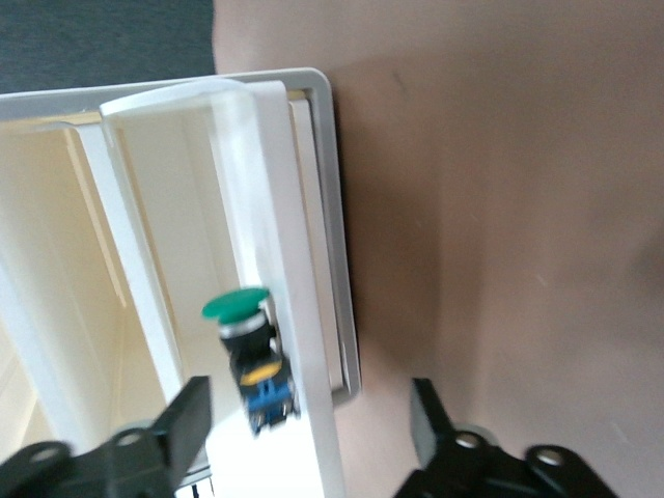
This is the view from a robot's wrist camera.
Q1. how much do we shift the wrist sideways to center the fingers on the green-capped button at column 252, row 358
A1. left 0.036 m

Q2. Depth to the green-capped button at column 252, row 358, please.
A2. approximately 0.225 m

